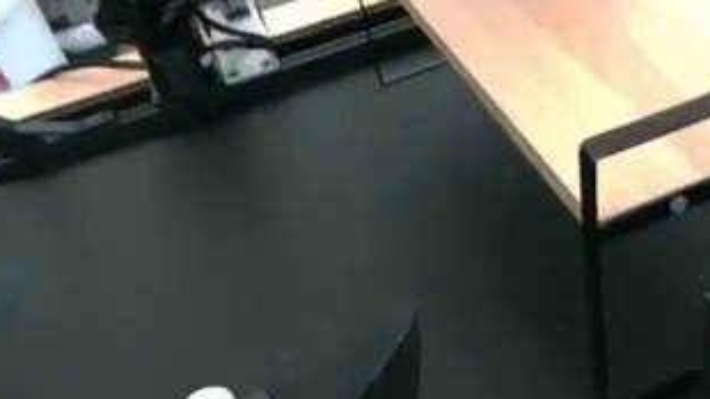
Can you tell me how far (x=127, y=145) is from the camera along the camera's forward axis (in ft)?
2.25

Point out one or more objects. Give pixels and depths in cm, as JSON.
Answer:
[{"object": "board", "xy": [669, 10], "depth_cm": 36.1}]

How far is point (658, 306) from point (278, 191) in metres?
0.30

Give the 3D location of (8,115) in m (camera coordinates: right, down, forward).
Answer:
(-0.320, -0.079, 0.764)

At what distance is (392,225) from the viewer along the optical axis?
0.52 m

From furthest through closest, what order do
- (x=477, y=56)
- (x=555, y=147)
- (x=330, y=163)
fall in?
(x=330, y=163) > (x=477, y=56) > (x=555, y=147)

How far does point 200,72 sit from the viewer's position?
2.238 feet

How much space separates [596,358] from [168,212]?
1.233 ft

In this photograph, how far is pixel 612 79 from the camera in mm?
327

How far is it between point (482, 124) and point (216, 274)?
22.8 cm

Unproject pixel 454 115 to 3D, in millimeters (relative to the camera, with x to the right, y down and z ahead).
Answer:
(83, -68, 599)

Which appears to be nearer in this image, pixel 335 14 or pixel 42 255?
pixel 42 255

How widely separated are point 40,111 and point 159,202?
0.692ft

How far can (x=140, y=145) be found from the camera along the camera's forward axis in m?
0.68

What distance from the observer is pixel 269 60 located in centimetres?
69.7

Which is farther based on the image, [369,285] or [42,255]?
[42,255]

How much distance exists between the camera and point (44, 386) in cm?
48.6

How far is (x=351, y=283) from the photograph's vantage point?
48.3 cm
